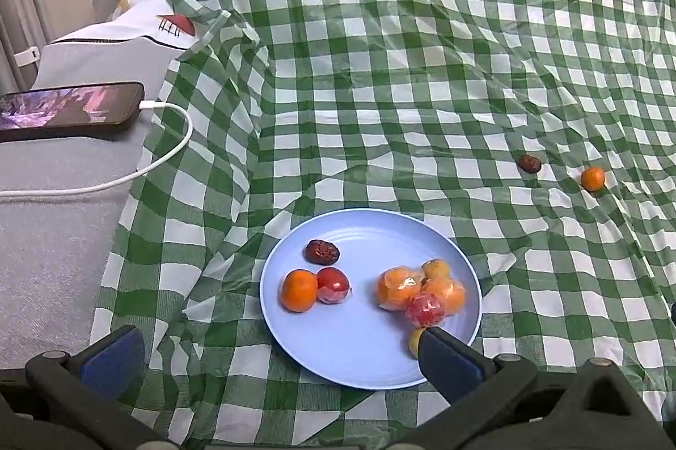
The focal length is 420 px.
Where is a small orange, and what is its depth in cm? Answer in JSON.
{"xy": [301, 285], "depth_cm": 35.5}
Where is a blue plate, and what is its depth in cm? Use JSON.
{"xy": [354, 344], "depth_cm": 34.4}
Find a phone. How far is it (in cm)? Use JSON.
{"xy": [84, 109], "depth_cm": 32.8}
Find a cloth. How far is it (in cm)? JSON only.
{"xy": [414, 21], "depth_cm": 59.0}
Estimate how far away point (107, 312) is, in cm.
23.3
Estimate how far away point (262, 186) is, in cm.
50.2
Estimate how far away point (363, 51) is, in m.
0.617
